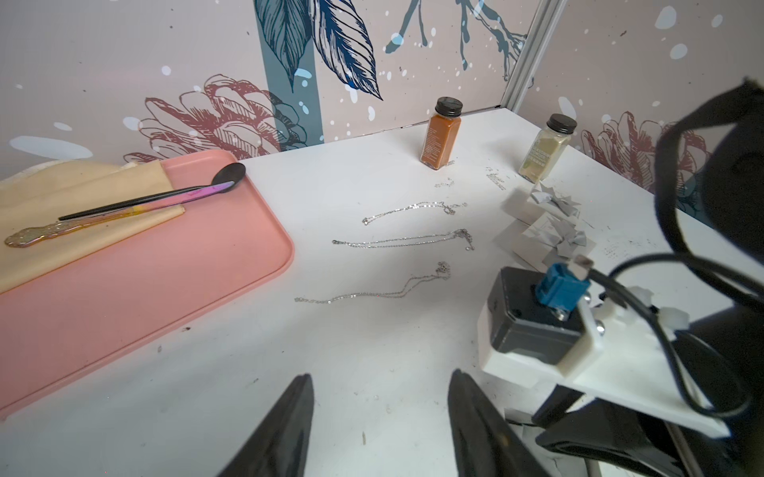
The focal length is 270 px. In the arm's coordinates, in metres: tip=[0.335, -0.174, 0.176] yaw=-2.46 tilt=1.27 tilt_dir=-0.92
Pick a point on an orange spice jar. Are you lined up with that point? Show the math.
Orange spice jar: pixel (444, 121)
Where the gripper would land if lowered vertically: (356, 463)
Offset right in the image: about 0.111 m
Offset up in the image: about 0.397 m
Image right, in the arm's axes = (cos(yaw), sin(yaw)) = (cos(-2.46), sin(-2.46)) = (-0.777, -0.630)
Image up, in the arm's axes = (-sin(yaw), cos(yaw)) = (0.630, -0.777)
Move = offset right * image right + offset up * image up = 0.111 * (-0.777, -0.630) + 0.397 * (0.630, -0.777) = (0.164, -0.378) m
New position = tip + move = (0.335, -0.174) + (0.164, -0.378) = (0.499, -0.552) m
Distance to move = sqrt(0.164^2 + (-0.378)^2) = 0.412 m
Lined up (within 0.02 m)? 0.412 >= 0.02, so no
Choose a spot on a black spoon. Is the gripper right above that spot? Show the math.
Black spoon: pixel (232, 173)
Where the gripper would land if lowered vertically: (356, 463)
Offset right in the image: about -0.202 m
Offset up in the image: about 0.303 m
Image right, in the arm's axes = (cos(yaw), sin(yaw)) = (cos(-2.46), sin(-2.46)) = (-0.777, -0.630)
Image up, in the arm's axes = (-sin(yaw), cos(yaw)) = (0.630, -0.777)
Move = offset right * image right + offset up * image up = -0.202 * (-0.777, -0.630) + 0.303 * (0.630, -0.777) = (0.348, -0.108) m
New position = tip + move = (0.335, -0.174) + (0.348, -0.108) = (0.683, -0.282) m
Distance to move = sqrt(0.348^2 + (-0.108)^2) = 0.364 m
Lined up (within 0.02 m)? 0.364 >= 0.02, so no
